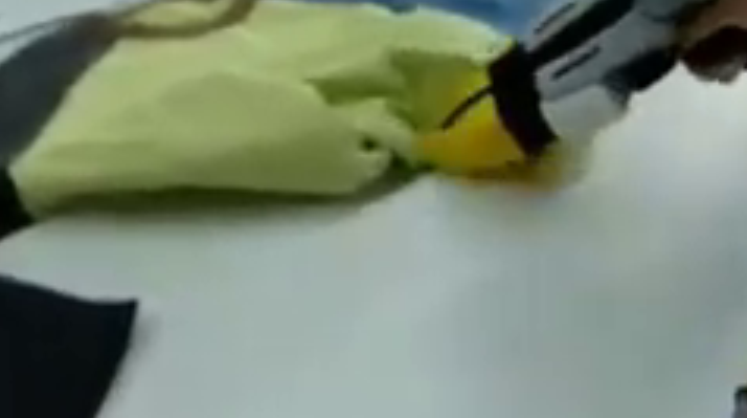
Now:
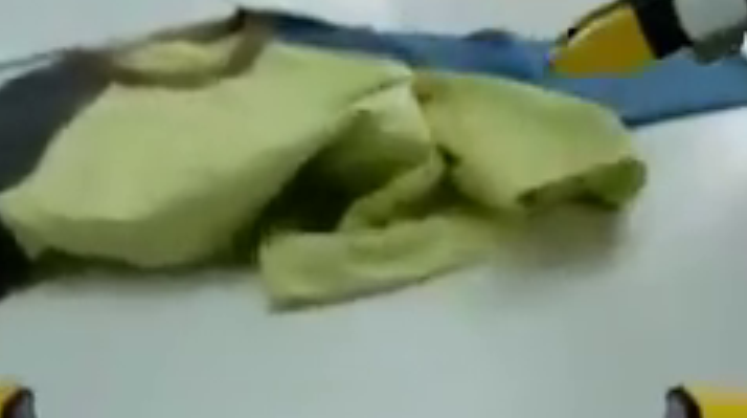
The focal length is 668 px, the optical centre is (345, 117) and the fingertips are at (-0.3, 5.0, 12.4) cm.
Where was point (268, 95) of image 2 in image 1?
[263, 40]
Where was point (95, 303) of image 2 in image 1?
[117, 226]
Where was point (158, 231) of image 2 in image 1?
[172, 167]
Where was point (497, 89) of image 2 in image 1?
[474, 25]
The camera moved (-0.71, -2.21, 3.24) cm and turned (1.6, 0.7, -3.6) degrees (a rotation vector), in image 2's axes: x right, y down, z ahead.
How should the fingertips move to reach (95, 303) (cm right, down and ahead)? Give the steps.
Match in image 1: (117, 226)
Lens distortion: too large to triangulate
Depth ≈ 23.3 cm
Right of the camera ≈ -9.4 cm
Down from the camera ≈ 7.0 cm
Offset = (right, down, depth) − fingertips = (-9.4, 7.0, 23.3) − (-0.3, 5.0, 12.4) = (-9.1, 2.0, 10.9) cm
Between the fingers? no
